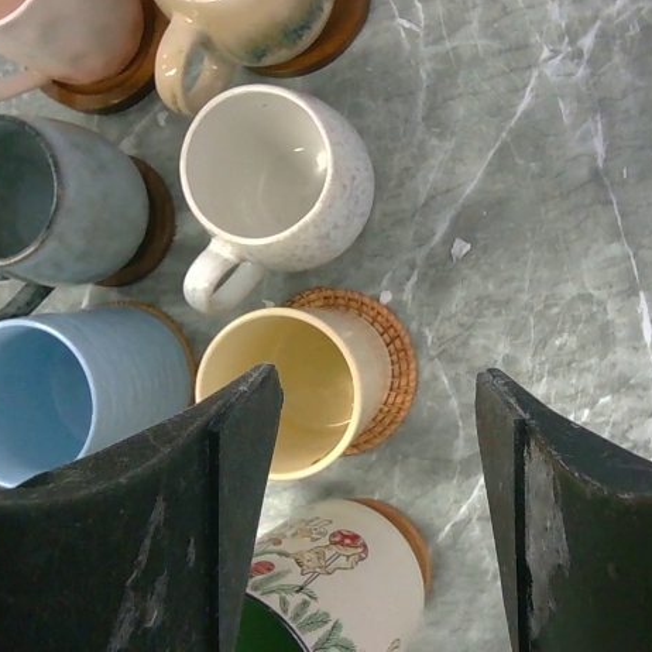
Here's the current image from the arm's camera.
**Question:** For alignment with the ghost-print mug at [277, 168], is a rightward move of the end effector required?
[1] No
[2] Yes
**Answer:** 1

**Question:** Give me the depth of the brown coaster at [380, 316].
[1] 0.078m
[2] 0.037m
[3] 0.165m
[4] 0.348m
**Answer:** 4

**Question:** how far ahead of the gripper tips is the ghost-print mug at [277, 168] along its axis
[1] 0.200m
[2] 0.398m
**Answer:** 1

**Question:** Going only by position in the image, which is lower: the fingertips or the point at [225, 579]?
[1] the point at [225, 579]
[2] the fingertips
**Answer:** 1

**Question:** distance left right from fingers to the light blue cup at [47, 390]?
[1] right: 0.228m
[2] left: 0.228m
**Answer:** 2

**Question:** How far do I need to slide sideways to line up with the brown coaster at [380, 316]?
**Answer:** left: 0.009m

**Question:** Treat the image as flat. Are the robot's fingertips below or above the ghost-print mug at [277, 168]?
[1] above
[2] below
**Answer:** 2

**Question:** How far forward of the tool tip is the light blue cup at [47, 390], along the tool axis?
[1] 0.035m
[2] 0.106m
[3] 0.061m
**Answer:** 2

